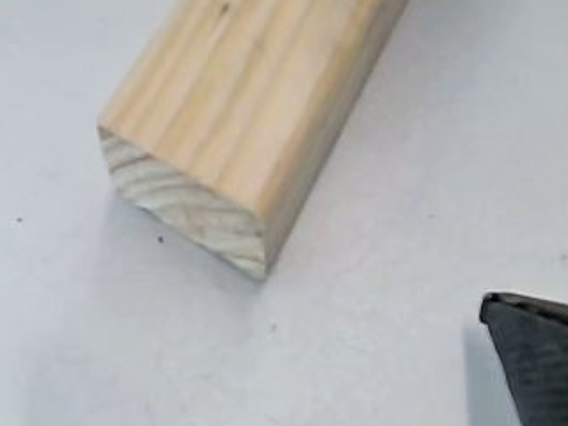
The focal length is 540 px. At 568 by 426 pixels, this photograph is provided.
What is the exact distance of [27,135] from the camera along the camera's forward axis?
124mm

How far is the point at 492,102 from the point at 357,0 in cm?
4.3

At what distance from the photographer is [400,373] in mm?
105

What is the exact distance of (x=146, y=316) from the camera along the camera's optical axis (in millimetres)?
106

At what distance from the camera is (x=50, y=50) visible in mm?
136

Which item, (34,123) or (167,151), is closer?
(167,151)

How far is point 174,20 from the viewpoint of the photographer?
10.9 centimetres

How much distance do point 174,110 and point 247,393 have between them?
55mm

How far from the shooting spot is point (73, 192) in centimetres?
11.8

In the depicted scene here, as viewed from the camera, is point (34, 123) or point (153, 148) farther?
point (34, 123)

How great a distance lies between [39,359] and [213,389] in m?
0.035

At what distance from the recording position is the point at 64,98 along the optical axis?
130 millimetres

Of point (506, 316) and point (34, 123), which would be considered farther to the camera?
point (34, 123)

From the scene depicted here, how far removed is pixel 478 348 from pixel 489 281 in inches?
0.58

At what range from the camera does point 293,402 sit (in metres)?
0.100

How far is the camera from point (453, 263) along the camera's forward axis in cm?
11.7

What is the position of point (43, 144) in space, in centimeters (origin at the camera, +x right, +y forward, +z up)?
(-5.7, 12.3, 1.6)

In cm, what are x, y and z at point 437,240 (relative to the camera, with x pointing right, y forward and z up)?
(3.2, 11.9, -0.6)

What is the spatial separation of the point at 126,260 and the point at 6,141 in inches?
1.75

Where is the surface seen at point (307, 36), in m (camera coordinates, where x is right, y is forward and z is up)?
(0.004, 0.108, 0.034)

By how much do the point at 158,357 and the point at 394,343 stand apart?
0.047 metres
